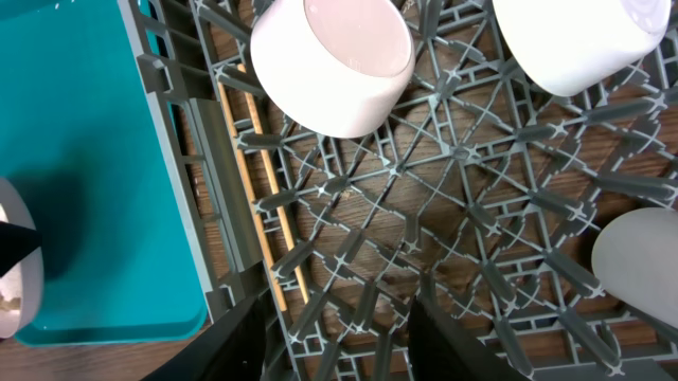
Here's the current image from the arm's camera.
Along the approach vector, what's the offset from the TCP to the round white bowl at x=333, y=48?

15.1 centimetres

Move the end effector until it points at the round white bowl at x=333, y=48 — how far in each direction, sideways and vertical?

0.3 centimetres to the left, then 6.3 centimetres up

